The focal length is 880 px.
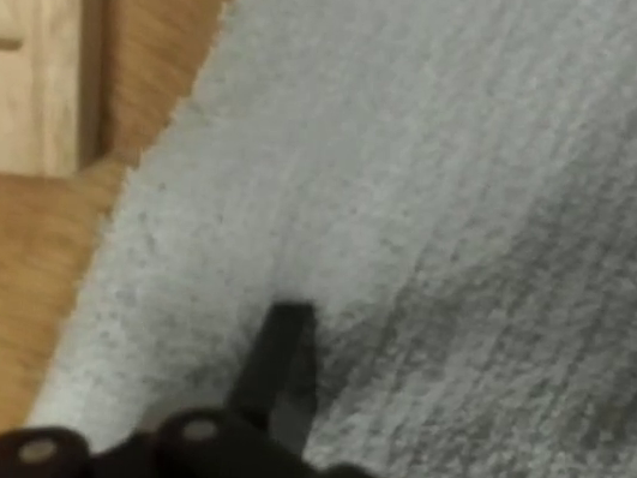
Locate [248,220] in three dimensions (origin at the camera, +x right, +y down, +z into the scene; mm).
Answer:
(-11, -3, 148)

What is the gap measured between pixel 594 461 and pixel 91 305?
0.093 metres

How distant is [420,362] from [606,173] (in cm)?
4.5

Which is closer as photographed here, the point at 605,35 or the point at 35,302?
the point at 605,35

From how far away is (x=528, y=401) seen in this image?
15.3 cm

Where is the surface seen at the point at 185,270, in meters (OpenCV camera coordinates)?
(-0.022, 0.005, 0.151)

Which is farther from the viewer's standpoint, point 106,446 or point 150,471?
point 106,446

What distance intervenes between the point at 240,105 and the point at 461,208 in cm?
4.0

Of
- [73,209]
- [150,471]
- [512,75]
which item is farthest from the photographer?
[73,209]

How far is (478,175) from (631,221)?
0.087 ft

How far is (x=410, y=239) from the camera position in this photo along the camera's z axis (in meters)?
0.146

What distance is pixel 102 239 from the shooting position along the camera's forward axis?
0.506 ft

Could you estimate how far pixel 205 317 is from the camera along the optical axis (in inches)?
6.03

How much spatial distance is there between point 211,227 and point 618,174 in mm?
68

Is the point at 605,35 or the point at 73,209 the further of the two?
the point at 73,209

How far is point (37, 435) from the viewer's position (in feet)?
0.366

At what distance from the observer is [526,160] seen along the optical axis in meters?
0.141

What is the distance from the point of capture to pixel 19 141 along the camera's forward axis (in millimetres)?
148

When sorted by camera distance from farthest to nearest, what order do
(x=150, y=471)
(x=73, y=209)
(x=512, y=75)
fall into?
(x=73, y=209) → (x=512, y=75) → (x=150, y=471)

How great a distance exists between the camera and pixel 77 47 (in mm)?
145

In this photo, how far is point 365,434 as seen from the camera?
0.514 feet

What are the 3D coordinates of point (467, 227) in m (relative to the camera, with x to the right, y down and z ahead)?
(0.025, -0.002, 0.145)

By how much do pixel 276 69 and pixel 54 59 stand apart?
0.117ft
